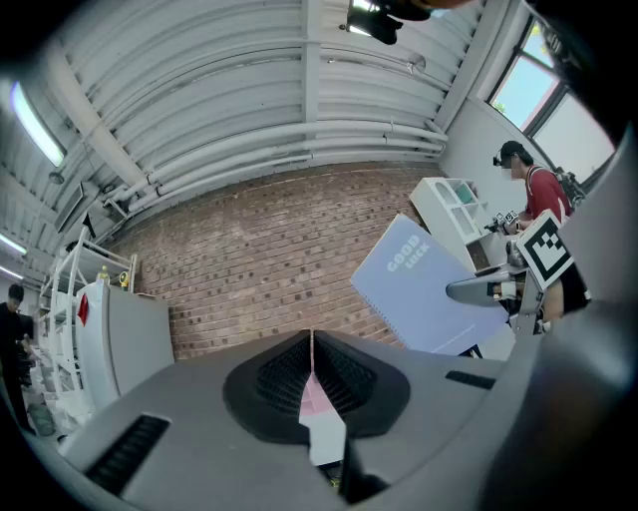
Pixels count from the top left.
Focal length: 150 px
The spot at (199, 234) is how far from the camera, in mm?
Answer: 1105 mm
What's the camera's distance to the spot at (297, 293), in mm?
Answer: 995 mm
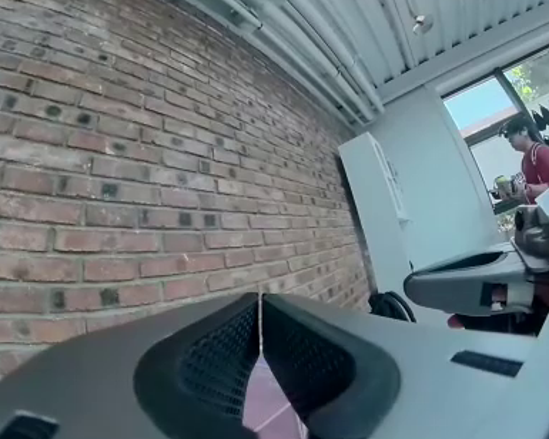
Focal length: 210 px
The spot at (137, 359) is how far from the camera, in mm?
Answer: 54 mm
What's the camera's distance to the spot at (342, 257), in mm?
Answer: 1247 mm
